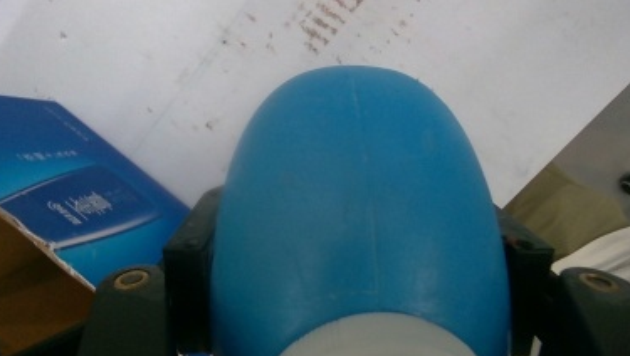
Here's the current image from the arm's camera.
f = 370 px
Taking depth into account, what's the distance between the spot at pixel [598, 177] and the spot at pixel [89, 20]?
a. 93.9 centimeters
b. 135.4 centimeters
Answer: b. 135.4 centimeters
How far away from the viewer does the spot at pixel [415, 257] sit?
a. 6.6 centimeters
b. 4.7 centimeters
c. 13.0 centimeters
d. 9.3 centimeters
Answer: a. 6.6 centimeters
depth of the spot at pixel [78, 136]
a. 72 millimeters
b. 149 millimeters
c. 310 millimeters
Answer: c. 310 millimeters
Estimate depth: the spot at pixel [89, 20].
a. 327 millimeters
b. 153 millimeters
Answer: a. 327 millimeters
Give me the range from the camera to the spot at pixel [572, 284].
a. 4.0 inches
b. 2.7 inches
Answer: b. 2.7 inches
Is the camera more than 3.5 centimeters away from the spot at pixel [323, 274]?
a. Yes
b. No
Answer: a. Yes
